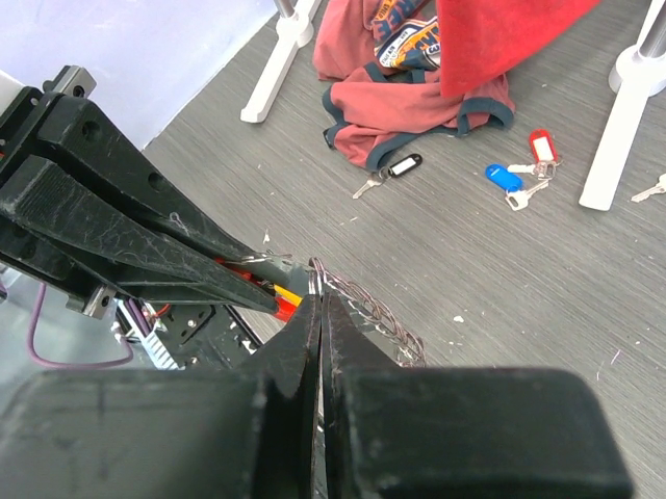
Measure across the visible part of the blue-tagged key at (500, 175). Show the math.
Real span: about 4.9 cm
Endpoints: (487, 167), (521, 189)
Span in the image = sqrt((521 - 487)^2 + (189 - 167)^2) = 40 px
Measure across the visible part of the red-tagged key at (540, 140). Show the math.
Real span: about 4.0 cm
Endpoints: (537, 129), (547, 160)
Span in the image = sqrt((547 - 537)^2 + (160 - 129)^2) = 33 px
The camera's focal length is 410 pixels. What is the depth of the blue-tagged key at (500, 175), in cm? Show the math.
Depth = focal length * real span / span in the image = 410 * 4.9 / 40 = 50.2 cm
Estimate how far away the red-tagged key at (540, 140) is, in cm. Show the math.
Depth = focal length * real span / span in the image = 410 * 4.0 / 33 = 49.7 cm
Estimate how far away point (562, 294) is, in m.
0.434
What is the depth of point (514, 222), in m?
0.474
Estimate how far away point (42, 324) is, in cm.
66.6
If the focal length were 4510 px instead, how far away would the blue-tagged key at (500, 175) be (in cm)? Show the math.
Depth = focal length * real span / span in the image = 4510 * 4.9 / 40 = 552.5 cm
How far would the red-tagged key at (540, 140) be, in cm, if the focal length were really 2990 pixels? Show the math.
Depth = focal length * real span / span in the image = 2990 * 4.0 / 33 = 362.4 cm
